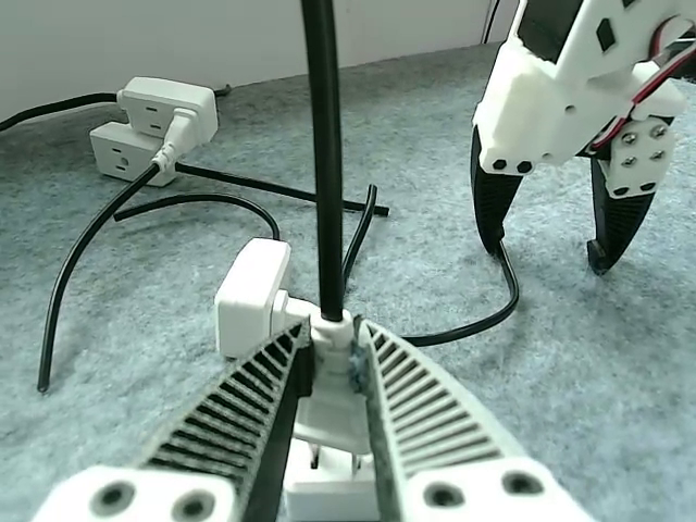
- Tell me how far it is between the white two-prong plug at (x=327, y=414) and the white outlet socket at (x=252, y=293). I need it in cm. Answer in a sentence.
- A string stretched from the white two-prong plug at (x=327, y=414) to the white outlet socket at (x=252, y=293) would measure 6.7 cm.
- Which one is more distant from the lens: the spot at (x=551, y=84) or the white two-prong plug at (x=327, y=414)? Answer in a sentence.
- Of the spot at (x=551, y=84) and the white two-prong plug at (x=327, y=414), the one sitting further away is the spot at (x=551, y=84).
- Find how much deeper the spot at (x=533, y=332) is than the white outlet socket at (x=252, y=293) in this image. I need it in cm. Answer in a sentence.
- Relative to the white outlet socket at (x=252, y=293), the spot at (x=533, y=332) is further back by 3.2 cm.
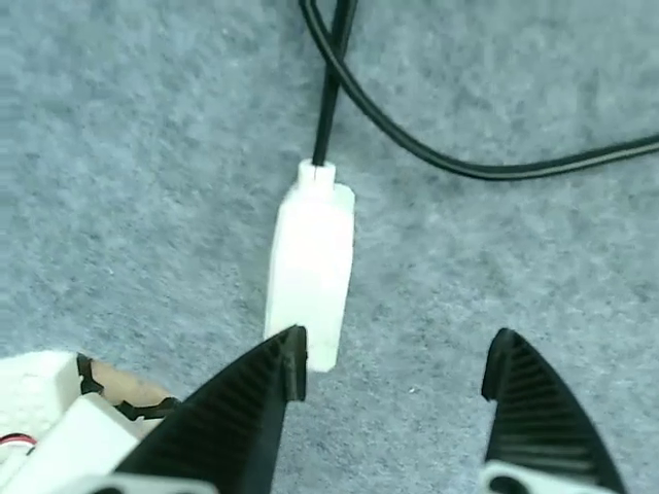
- Tell me how far it is between the spot at (x=105, y=121) and the spot at (x=207, y=24). I need it in cm. Answer in a sentence.
- A string stretched from the spot at (x=105, y=121) to the spot at (x=207, y=24) would measure 4.5 cm.
- Which one is more distant from the lens: the spot at (x=61, y=117) or the spot at (x=474, y=365)? Answer in a sentence.
- Of the spot at (x=61, y=117) and the spot at (x=474, y=365), the one sitting further away is the spot at (x=474, y=365).
- Find how much deeper the spot at (x=54, y=361) is than the spot at (x=412, y=96) in this image. I need it in cm. Answer in a sentence.
- Relative to the spot at (x=412, y=96), the spot at (x=54, y=361) is further back by 6.1 cm.
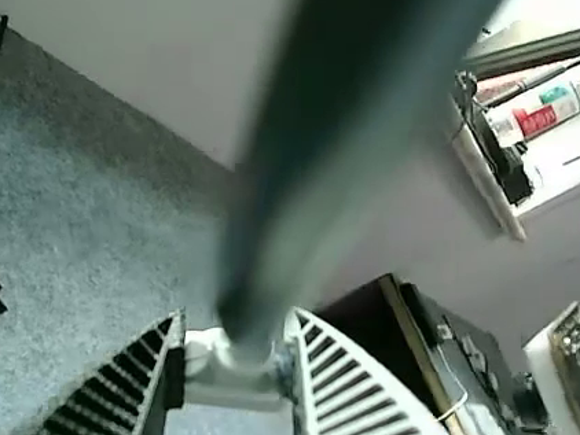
- Tell me how far it is between the spot at (x=190, y=232) and the small white plug at (x=232, y=376). I need it in cm. Answer in a sentence.
- A string stretched from the spot at (x=190, y=232) to the small white plug at (x=232, y=376) would measure 48.2 cm.
- Which one is more distant from the lens: the spot at (x=143, y=54) or the spot at (x=248, y=303)? Answer in a sentence.
- Of the spot at (x=143, y=54) and the spot at (x=248, y=303), the one sitting further away is the spot at (x=143, y=54).
- Find how much deeper the spot at (x=190, y=232) is than the spot at (x=261, y=271) in this image. I need it in cm. Answer in a sentence.
- Relative to the spot at (x=261, y=271), the spot at (x=190, y=232) is further back by 48.9 cm.
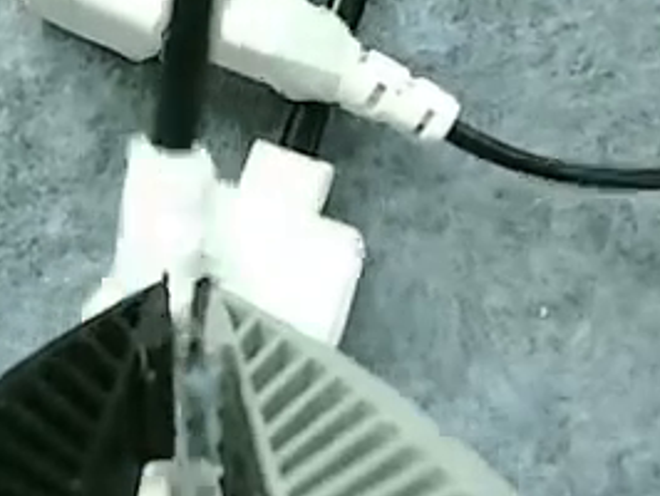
- Tell me how far it is between the white plug at (x=279, y=246) and the spot at (x=529, y=469). I need it in cm. Answer in a sentence.
- A string stretched from the white plug at (x=279, y=246) to the spot at (x=529, y=469) would measure 5.9 cm.
- Which one is more distant from the lens: the spot at (x=455, y=197) or the white plug at (x=279, y=246)? Answer in a sentence.
- Of the spot at (x=455, y=197) and the white plug at (x=279, y=246), the one sitting further away is the spot at (x=455, y=197).
